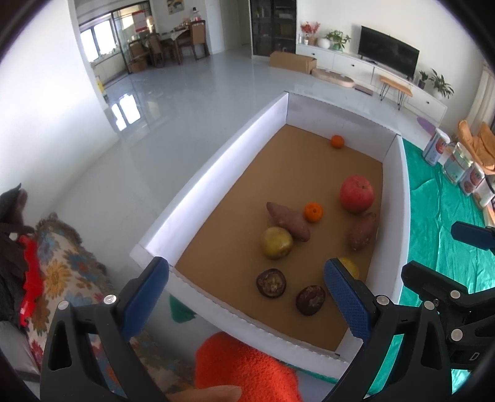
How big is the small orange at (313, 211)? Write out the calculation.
Physical span: about 3.2 cm
Edge pixels: (313, 202), (313, 222)
Apparent span = 222 - 202 = 20 px
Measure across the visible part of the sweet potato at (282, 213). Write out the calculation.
Physical span: about 8.3 cm
Edge pixels: (267, 202), (310, 234)
Apparent span = sqrt((310 - 267)^2 + (234 - 202)^2) = 54 px
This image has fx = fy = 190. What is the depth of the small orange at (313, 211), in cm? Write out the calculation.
Distance = focal length * physical span / apparent span = 190 * 3.2 / 20 = 30.4 cm
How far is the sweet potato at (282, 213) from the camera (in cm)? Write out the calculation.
Distance = focal length * physical span / apparent span = 190 * 8.3 / 54 = 29.2 cm
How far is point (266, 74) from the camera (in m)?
2.05
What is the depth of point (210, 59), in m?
2.75
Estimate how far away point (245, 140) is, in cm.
31.4
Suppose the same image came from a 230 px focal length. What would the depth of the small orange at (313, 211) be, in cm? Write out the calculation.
Distance = focal length * physical span / apparent span = 230 * 3.2 / 20 = 36.8 cm
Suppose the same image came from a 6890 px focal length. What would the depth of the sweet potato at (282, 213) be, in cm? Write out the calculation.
Distance = focal length * physical span / apparent span = 6890 * 8.3 / 54 = 1059.0 cm
